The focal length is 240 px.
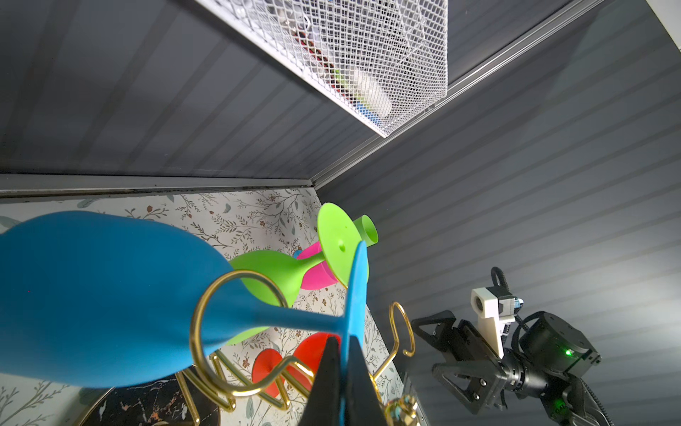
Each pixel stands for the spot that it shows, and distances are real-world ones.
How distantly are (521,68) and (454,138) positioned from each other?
0.223 meters

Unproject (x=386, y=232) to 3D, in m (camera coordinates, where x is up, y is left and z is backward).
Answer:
(-0.064, -0.161, -0.837)

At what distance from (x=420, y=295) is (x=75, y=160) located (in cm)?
85.8

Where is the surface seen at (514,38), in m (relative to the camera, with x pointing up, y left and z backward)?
(0.421, -0.446, -0.613)

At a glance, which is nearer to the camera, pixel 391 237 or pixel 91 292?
pixel 91 292

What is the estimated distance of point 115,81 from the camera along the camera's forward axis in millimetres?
252

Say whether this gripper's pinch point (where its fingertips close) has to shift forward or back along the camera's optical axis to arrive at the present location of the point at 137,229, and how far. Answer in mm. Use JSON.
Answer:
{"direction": "forward", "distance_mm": 22}

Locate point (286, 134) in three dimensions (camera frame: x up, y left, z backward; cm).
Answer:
(15.9, 11.8, -51.8)

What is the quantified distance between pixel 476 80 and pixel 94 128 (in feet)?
2.700

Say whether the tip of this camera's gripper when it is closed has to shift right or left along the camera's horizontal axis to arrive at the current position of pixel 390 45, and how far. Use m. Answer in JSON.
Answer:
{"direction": "right", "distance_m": 0.057}

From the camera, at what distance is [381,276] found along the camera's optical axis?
862 millimetres

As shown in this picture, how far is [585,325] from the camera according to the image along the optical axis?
63.4cm

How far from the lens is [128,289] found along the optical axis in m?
0.100

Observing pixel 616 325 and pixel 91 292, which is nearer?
pixel 91 292

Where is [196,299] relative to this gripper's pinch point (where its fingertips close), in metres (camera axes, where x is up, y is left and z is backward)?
(0.014, 0.065, -0.014)

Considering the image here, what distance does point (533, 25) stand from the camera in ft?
1.968

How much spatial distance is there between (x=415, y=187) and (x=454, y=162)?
0.441 ft

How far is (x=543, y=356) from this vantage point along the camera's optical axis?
0.337 meters

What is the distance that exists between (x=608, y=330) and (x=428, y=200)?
54.5cm

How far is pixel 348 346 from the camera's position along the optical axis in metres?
0.084

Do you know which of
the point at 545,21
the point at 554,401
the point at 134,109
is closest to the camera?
the point at 134,109

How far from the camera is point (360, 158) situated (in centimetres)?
84.1

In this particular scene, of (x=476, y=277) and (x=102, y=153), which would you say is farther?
(x=476, y=277)

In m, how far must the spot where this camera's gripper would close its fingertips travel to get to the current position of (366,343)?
0.706

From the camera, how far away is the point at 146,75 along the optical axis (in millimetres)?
262

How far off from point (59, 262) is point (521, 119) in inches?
33.92

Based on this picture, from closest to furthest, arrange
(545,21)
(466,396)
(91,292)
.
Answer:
(91,292), (466,396), (545,21)
